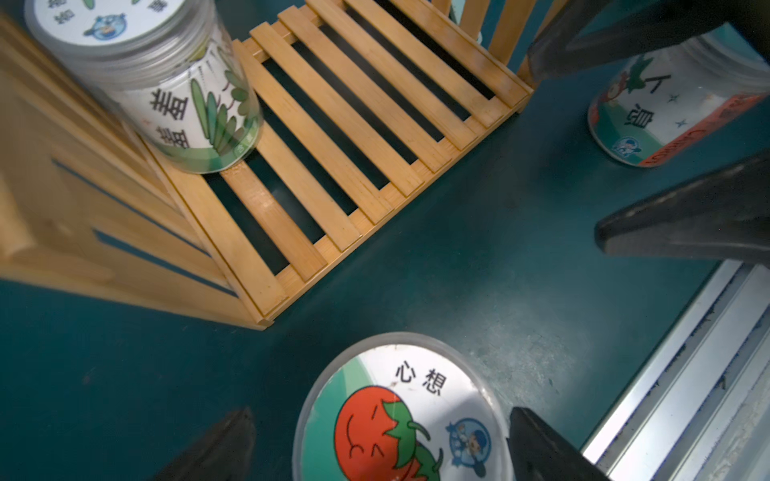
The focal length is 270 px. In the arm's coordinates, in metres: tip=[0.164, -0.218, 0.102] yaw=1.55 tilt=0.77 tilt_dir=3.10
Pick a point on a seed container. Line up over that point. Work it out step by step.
Seed container: pixel (399, 416)
Spot straight below the gripper: (379, 415)
Error right in the picture ≈ 0.007 m
Error up in the picture ≈ 0.000 m
Picture right, in the arm's axes = (cos(yaw), sin(yaw)) = (cos(1.55), sin(1.55)) = (0.021, 1.000)
Picture up, in the arm's axes = (-sin(yaw), cos(yaw)) = (-1.000, 0.021)
Move = error right × picture right + error up × picture up = 0.007 × (0.021, 1.000) + 0.000 × (-1.000, 0.021) = (0.000, 0.007) m
Target = tip + move = (0.164, -0.218) + (0.000, 0.007) = (0.164, -0.211) m
Distance to move = √(0.000² + 0.007²) = 0.007 m
Lined up before moving (within 0.02 m)? 0.007 < 0.02, so yes
